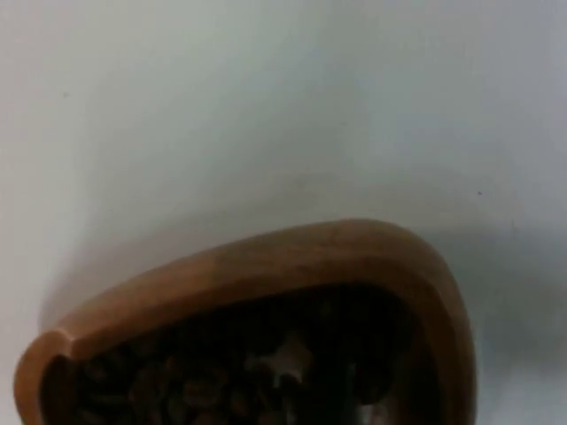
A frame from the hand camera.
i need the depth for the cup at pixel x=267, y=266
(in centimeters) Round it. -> approximately 11 centimeters
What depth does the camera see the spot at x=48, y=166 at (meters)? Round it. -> approximately 0.12 meters
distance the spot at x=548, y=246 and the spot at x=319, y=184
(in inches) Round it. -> approximately 2 inches
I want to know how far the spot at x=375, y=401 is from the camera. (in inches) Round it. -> approximately 5 inches
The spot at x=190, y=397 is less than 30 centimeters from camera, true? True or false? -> true
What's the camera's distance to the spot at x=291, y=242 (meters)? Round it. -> approximately 0.11 meters
